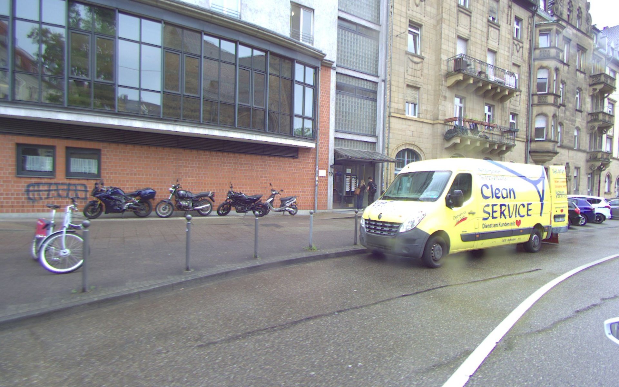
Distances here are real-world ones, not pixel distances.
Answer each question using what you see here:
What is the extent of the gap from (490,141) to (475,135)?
2.13 metres

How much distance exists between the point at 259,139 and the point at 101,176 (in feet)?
20.2

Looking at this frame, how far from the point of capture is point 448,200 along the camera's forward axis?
22.7 feet

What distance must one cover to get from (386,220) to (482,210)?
8.41 feet

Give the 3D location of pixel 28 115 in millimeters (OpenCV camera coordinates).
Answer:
(-9141, -2485, 10247)

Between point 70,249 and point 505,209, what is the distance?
31.1 feet

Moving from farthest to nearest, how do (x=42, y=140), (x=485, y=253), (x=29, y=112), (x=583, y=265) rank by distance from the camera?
1. (x=42, y=140)
2. (x=29, y=112)
3. (x=485, y=253)
4. (x=583, y=265)

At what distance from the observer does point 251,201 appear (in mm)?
12887

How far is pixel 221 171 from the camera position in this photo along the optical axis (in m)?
13.4

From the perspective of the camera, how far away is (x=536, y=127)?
2821 cm

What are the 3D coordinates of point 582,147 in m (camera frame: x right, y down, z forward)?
(26.89, -4.63, 31.58)

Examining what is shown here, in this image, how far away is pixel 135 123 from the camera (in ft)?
36.2

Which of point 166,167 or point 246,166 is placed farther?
point 246,166

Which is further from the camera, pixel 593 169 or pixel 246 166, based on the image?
pixel 593 169

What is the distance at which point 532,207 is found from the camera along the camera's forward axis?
898 centimetres

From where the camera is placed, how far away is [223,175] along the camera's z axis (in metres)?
13.5

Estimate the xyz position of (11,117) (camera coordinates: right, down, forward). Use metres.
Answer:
(-9.44, -2.36, 9.96)

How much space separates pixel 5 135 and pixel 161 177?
4.55m

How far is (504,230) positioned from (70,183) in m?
13.4

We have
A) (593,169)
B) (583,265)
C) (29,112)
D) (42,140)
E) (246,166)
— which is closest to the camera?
(583,265)

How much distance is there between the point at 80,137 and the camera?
10868 millimetres

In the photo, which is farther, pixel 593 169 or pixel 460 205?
pixel 593 169

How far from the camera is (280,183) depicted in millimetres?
14831
